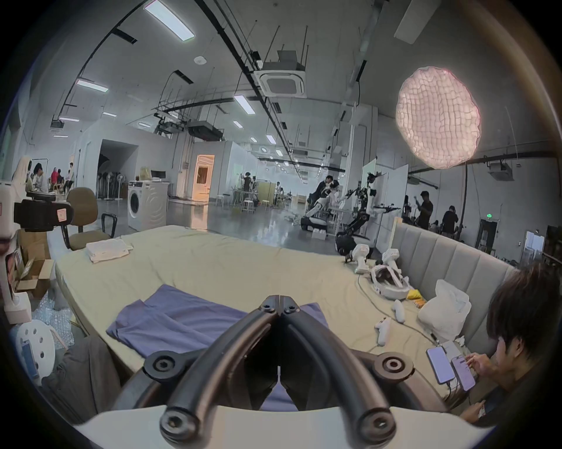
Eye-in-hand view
distance camera the spot at (x=351, y=172)
(in feet)
19 ft.
What's the z-distance of the spot at (x=233, y=85) from the camera, in feet?
16 ft.
Which lies at a shorter distance from the camera: the spot at (x=315, y=124) or the spot at (x=327, y=258)?
The spot at (x=327, y=258).
Find which of the spot at (x=399, y=207) and the spot at (x=292, y=167) lies farther from the camera.
The spot at (x=292, y=167).
